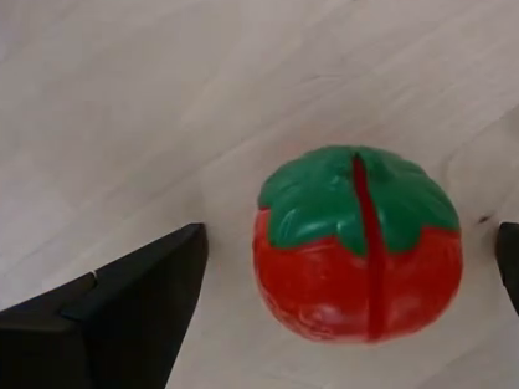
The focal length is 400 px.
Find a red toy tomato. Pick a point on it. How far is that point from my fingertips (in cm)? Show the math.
Where the fingertips would meet: at (341, 239), depth: about 11.0 cm
Red toy tomato: at (356, 244), depth: about 7.0 cm
Forward = object depth - fingertip depth = 7.0 - 11.0 = -4.0 cm
Right of the fingertips: about -0.1 cm
Down from the fingertips: about -0.6 cm
Total distance = sqrt(forward^2 + right^2 + down^2) = sqrt((-4.0)^2 + (-0.1)^2 + (-0.6)^2) = 4.0 cm
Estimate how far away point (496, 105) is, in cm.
10.8
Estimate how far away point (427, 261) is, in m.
0.071
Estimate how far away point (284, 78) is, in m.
0.107
